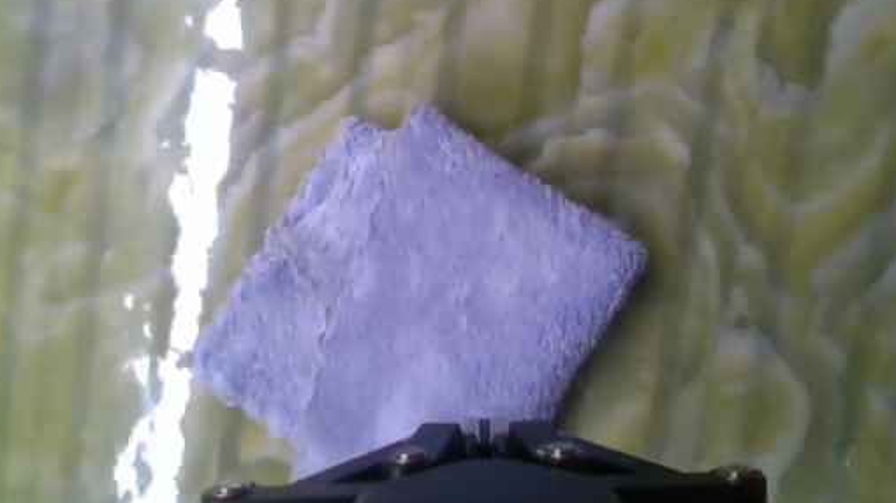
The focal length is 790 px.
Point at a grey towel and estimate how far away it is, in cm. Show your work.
Pixel: (433, 287)
Edges: (273, 228), (551, 415)
Span in the image = sqrt((551 - 273)^2 + (415 - 228)^2) = 335 px
True span ≈ 15.3 cm
Distance from the camera = focal length * true span / span in the image = 790 * 15.3 / 335 = 36.1 cm
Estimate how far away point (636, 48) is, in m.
0.36
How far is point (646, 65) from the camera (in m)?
0.36
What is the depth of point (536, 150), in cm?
36.6
